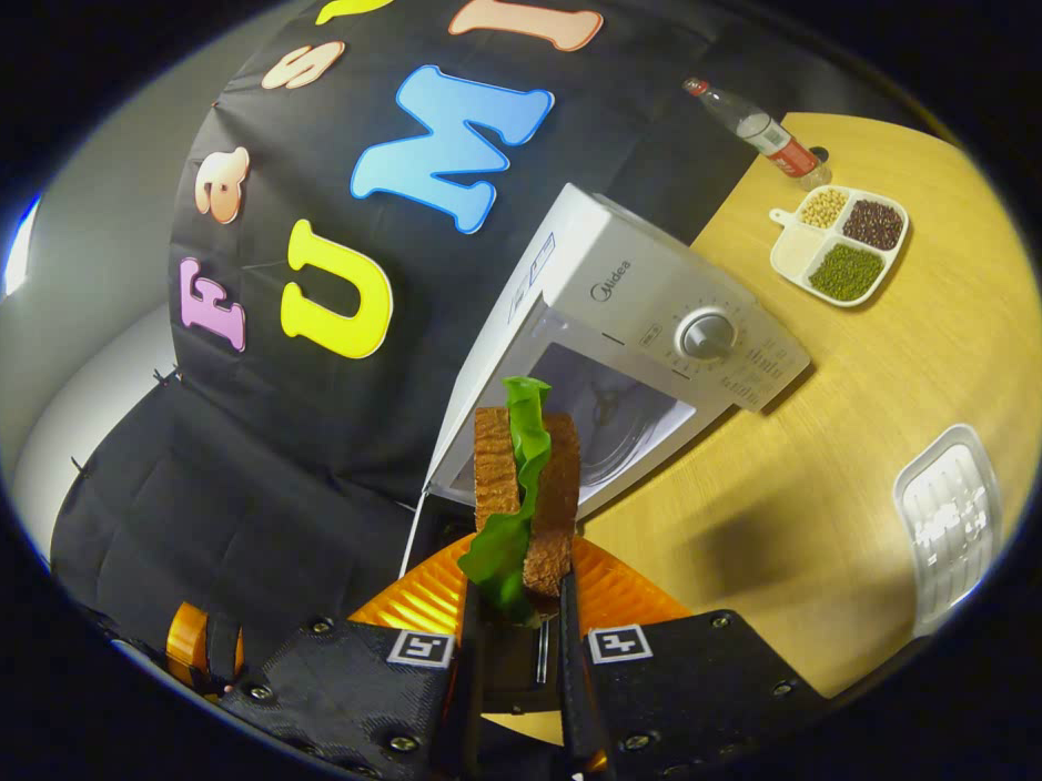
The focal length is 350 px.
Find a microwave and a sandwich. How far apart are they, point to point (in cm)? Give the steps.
Microwave: at (623, 322), depth ≈ 23.6 cm
Sandwich: at (514, 563), depth ≈ 9.9 cm
Difference across the image ≈ 13.7 cm
Depth difference = 23.6 − 9.9 = 13.7 cm
Straight-line distance = √(difference across the image² + depth difference²) = √(13.7² + 13.7²) = 19.4 cm
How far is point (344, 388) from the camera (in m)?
0.822
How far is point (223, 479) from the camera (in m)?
0.906
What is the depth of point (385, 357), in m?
0.766
